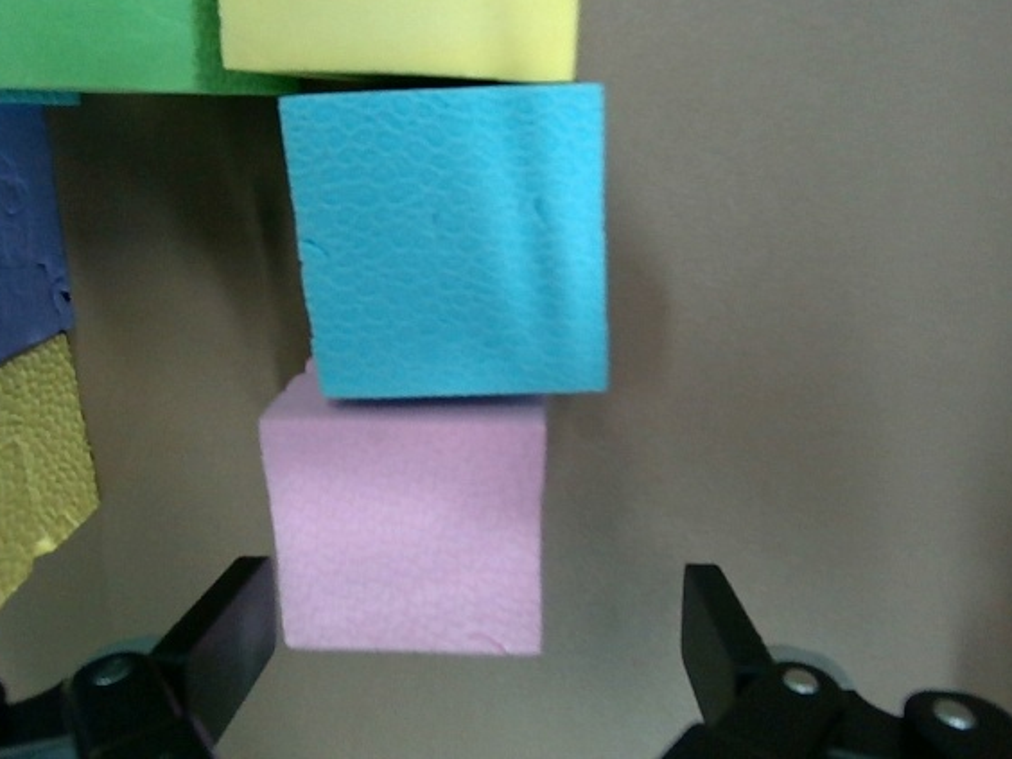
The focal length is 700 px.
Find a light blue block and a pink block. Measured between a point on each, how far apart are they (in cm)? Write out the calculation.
Light blue block: at (453, 243), depth ≈ 13.4 cm
Pink block: at (404, 503), depth ≈ 14.8 cm
Gap in the image plane ≈ 5.5 cm
Depth gap = 14.8 − 13.4 = 1.4 cm
Distance = √(gap in the image plane² + depth gap²) = √(5.5² + 1.4²) = 5.7 cm
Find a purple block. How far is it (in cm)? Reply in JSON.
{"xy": [6, 273], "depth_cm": 17.1}
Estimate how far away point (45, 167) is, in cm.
18.4
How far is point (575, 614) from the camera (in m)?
0.228
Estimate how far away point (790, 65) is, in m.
0.175
